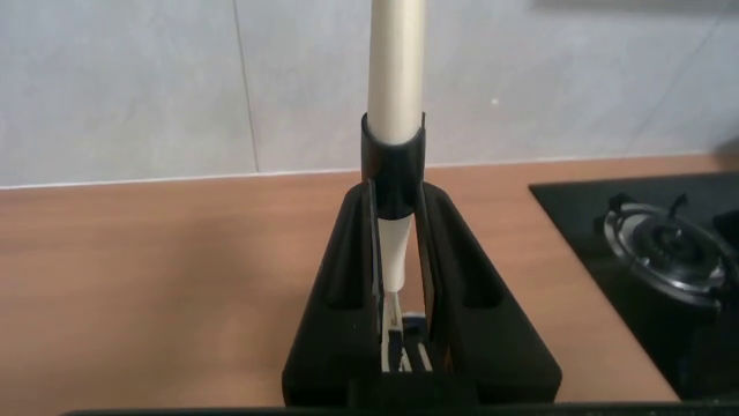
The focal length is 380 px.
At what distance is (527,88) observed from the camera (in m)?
0.698

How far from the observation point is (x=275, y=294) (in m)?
0.519

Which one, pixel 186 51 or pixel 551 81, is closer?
pixel 186 51

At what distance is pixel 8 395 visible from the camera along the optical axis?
1.257ft

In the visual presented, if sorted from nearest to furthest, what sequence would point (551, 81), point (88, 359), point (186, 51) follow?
point (88, 359) < point (186, 51) < point (551, 81)

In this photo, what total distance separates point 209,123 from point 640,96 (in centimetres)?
85.2

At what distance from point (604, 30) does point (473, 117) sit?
25.8cm

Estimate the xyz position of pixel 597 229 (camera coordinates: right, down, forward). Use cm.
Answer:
(39.4, 2.9, 64.1)

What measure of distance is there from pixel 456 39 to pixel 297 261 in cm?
43.1

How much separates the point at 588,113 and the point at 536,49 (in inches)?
9.17

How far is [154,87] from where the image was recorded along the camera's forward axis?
556 millimetres

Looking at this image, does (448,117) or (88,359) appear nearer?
(88,359)

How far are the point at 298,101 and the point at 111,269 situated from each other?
372mm

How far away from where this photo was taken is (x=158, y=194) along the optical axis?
61.8cm

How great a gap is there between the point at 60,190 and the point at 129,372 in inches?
14.18

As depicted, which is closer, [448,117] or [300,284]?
[300,284]

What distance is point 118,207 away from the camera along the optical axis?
0.586 metres

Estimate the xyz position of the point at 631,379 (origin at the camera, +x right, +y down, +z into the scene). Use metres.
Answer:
(0.345, 0.220, 0.487)

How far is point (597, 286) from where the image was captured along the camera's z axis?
58.1 cm

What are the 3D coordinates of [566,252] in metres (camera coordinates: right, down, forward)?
(0.331, 0.067, 0.626)

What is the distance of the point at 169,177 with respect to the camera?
2.201 ft

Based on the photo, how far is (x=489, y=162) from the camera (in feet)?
2.658

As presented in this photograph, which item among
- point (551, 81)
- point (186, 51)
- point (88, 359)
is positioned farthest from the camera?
point (551, 81)
